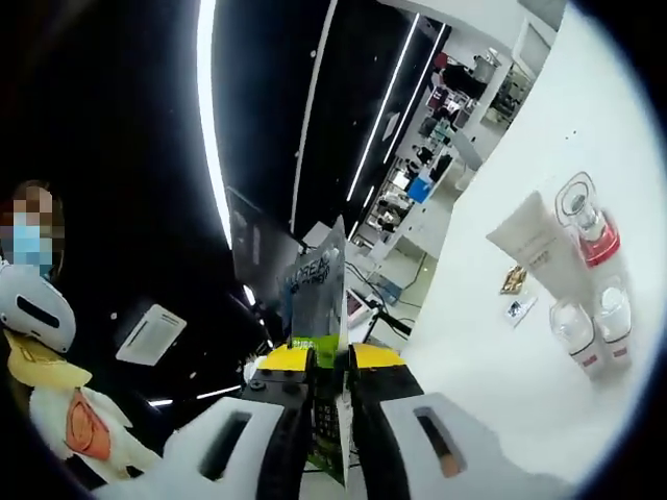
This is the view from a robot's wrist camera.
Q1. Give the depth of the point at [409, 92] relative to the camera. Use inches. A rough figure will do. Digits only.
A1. 160

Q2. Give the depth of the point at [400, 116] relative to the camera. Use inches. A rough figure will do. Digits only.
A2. 179

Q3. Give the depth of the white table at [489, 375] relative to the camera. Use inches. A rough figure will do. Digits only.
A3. 9

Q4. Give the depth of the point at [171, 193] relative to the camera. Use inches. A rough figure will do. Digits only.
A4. 73

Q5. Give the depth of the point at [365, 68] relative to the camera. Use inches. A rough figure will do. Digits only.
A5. 114

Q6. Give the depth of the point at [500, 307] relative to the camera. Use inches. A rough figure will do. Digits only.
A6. 12

